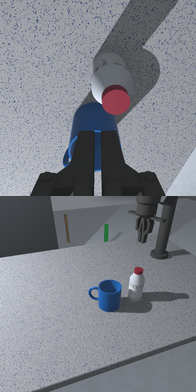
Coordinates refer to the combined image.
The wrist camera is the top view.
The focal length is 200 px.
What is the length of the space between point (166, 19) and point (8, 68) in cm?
25.4

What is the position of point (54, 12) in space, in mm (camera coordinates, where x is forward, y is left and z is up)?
(278, 62, 121)

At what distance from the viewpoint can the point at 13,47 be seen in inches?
11.77

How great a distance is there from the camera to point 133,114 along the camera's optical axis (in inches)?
14.14

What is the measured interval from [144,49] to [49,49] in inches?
5.77

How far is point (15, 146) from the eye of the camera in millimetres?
385

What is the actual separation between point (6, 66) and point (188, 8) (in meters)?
0.287

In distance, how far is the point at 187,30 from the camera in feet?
0.964

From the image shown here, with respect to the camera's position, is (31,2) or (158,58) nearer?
(31,2)

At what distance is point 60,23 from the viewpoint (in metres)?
0.285

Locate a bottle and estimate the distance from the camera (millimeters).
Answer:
(111, 82), 216 millimeters

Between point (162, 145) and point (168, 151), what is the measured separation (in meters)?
0.023

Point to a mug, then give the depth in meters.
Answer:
(90, 122), 0.291 meters

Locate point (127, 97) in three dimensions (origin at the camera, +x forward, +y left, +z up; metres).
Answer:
(0.204, -0.031, 0.001)

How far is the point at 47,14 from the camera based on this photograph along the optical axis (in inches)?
10.97

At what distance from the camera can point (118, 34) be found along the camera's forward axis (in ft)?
0.965

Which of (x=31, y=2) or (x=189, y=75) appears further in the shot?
(x=189, y=75)

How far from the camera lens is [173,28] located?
0.958 ft
